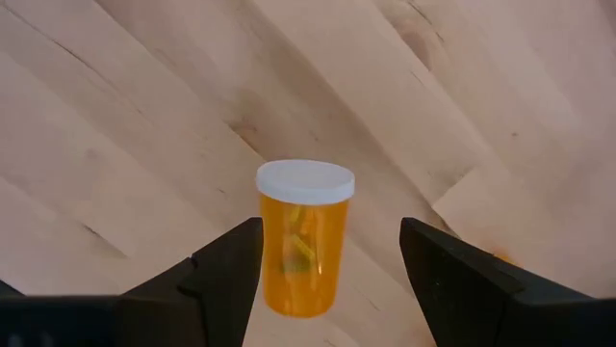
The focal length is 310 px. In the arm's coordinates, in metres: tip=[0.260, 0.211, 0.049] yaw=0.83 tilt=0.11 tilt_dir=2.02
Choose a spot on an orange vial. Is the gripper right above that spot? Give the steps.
Orange vial: at (298, 263)
Where the gripper would land: (329, 206)
Offset right in the image: about -0.013 m
Offset up in the image: about -0.026 m
Image right, in the arm's axes = (cos(yaw), sin(yaw)) = (cos(0.83), sin(0.83)) = (0.675, 0.738)
Image up, in the arm's axes = (-sin(yaw), cos(yaw)) = (-0.738, 0.675)
Move = offset right * image right + offset up * image up = -0.013 * (0.675, 0.738) + (-0.026) * (-0.738, 0.675) = (0.010, -0.027) m
New position = tip + move = (0.260, 0.211) + (0.010, -0.027) = (0.270, 0.184) m
Length of the move = sqrt(0.010^2 + (-0.027)^2) = 0.029 m
Lined up (within 0.02 m)? 0.029 >= 0.02, so no
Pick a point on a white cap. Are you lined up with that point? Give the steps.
White cap: at (313, 174)
Where the gripper would land: (329, 206)
Offset right in the image: about -0.005 m
Offset up in the image: about 0.009 m
Image right, in the arm's axes = (cos(yaw), sin(yaw)) = (cos(0.83), sin(0.83)) = (0.675, 0.738)
Image up, in the arm's axes = (-sin(yaw), cos(yaw)) = (-0.738, 0.675)
Move = offset right * image right + offset up * image up = -0.005 * (0.675, 0.738) + 0.009 * (-0.738, 0.675) = (-0.010, 0.002) m
New position = tip + move = (0.260, 0.211) + (-0.010, 0.002) = (0.250, 0.213) m
Length of the move = sqrt((-0.010)^2 + 0.002^2) = 0.010 m
Lined up (within 0.02 m)? 0.010 < 0.02, so yes
